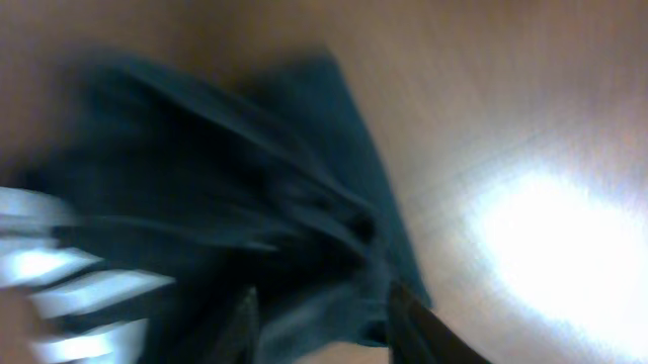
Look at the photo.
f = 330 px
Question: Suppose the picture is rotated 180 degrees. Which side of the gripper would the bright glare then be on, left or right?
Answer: left

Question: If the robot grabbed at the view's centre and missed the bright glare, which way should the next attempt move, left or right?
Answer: right

